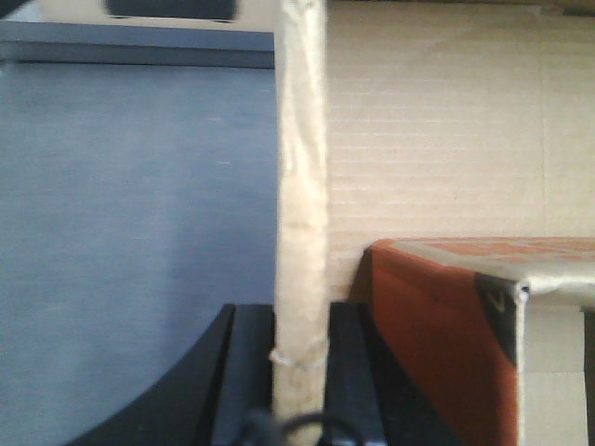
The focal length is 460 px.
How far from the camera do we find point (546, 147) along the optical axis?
0.270 metres

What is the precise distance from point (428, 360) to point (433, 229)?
0.394 ft

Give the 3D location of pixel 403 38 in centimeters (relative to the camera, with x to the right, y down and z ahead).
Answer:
(6.5, -9.3, 26.0)

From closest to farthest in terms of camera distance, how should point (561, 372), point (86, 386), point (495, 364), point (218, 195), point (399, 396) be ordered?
point (399, 396) → point (495, 364) → point (561, 372) → point (86, 386) → point (218, 195)

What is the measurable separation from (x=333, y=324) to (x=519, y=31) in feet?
0.822

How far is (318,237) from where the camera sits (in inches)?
3.50

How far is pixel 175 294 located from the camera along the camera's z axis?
550mm

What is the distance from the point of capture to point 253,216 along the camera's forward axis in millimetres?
627

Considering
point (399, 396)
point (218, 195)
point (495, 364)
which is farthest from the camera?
point (218, 195)

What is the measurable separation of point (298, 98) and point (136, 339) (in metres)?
0.486

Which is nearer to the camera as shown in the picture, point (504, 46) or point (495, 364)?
point (495, 364)

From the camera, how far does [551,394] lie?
23.8 cm

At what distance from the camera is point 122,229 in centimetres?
59.6

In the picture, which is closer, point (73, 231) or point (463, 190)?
point (463, 190)

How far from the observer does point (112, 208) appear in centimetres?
61.8

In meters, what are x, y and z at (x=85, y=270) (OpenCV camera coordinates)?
(-0.242, 0.081, 0.554)

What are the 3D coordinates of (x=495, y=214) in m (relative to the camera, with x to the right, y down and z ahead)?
(0.119, 0.006, 0.263)

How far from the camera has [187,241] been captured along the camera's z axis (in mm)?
595

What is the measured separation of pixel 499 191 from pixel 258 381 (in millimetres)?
223

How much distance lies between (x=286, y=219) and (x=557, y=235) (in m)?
0.236

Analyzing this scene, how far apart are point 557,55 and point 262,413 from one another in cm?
28.3

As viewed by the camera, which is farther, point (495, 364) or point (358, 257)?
point (358, 257)

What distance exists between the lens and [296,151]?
8.9cm
